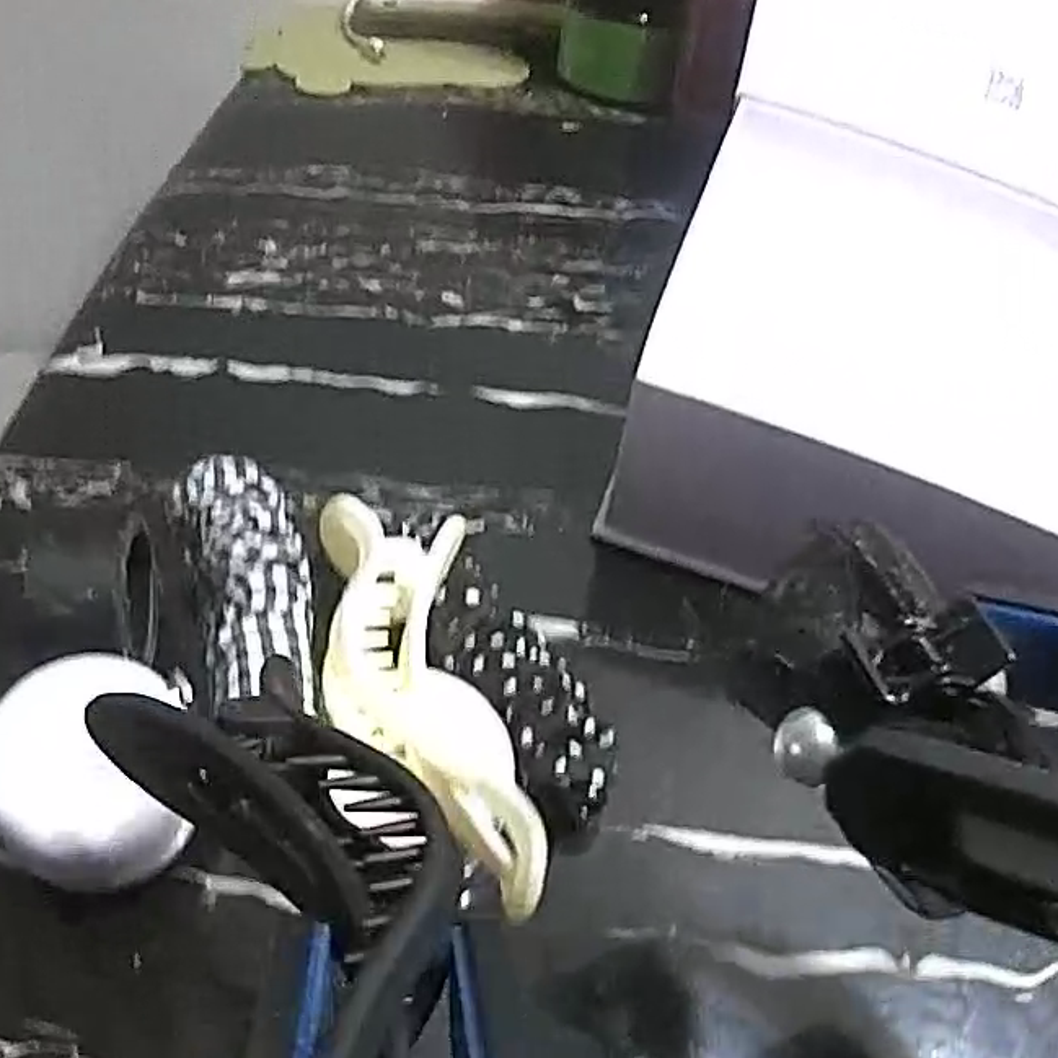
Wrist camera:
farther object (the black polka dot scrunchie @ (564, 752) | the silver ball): the black polka dot scrunchie
